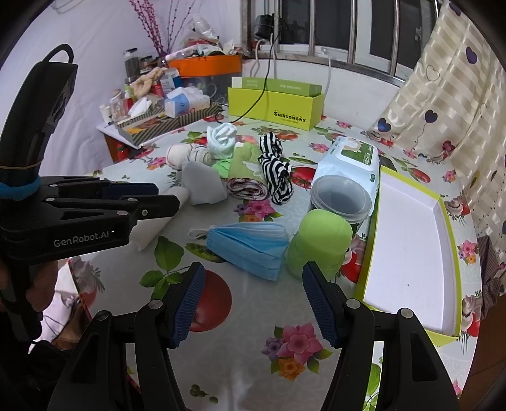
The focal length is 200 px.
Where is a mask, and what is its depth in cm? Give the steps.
Position in the image: (250, 247)
Endpoints: (239, 268), (252, 222)
Apparent size = √((252 − 239)² + (268 − 222)²) = 48 px
True size ≈ 4.7 cm
Depth = focal length × true size / apparent size = 200 × 4.7 / 48 = 19.6 cm
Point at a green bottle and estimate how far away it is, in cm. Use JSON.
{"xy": [319, 243], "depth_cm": 14.8}
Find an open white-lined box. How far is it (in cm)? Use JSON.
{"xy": [411, 247], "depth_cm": 20.6}
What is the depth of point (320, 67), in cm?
47.7
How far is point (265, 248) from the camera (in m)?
0.18
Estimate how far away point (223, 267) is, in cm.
19.8
